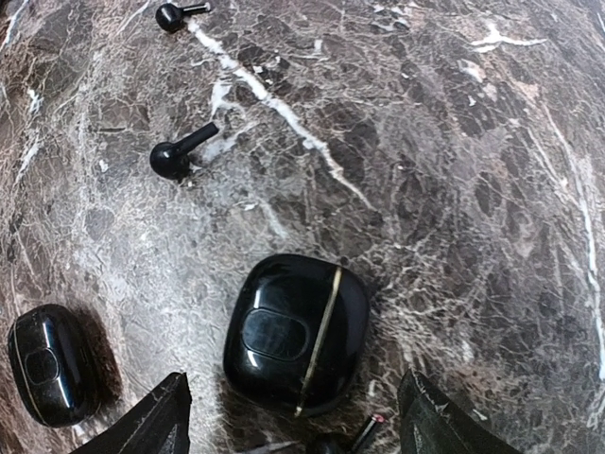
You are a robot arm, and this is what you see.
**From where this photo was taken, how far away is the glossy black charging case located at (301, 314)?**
9.5 cm

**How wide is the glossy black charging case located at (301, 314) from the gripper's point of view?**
4.2 cm

